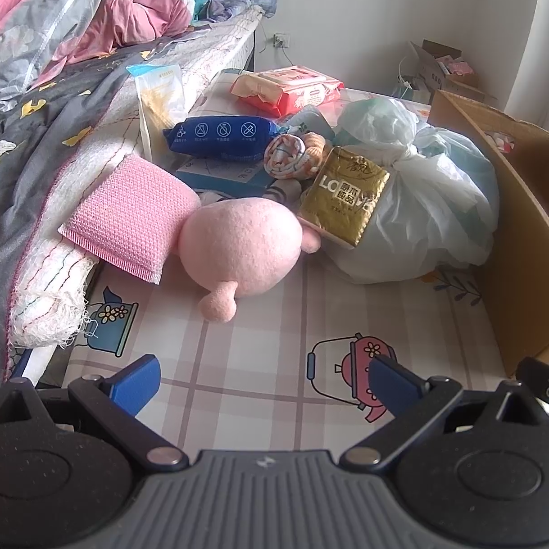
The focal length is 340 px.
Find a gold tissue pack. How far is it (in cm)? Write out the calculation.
Location: (345, 195)
Edge pixels: (313, 181), (373, 211)
Span in pixels = √((373 - 313)² + (211 - 181)²) = 67 px
Real span ≈ 5.5 cm
Depth = focal length × real span / span in pixels = 340 × 5.5 / 67 = 27.9 cm
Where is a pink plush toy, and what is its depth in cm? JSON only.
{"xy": [242, 252], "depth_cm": 23.6}
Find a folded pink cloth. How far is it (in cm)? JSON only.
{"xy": [130, 218], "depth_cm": 24.4}
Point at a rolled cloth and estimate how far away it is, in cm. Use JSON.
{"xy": [288, 154], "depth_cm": 29.6}
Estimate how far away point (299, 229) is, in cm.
26.2
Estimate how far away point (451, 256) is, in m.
0.282
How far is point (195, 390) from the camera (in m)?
0.237
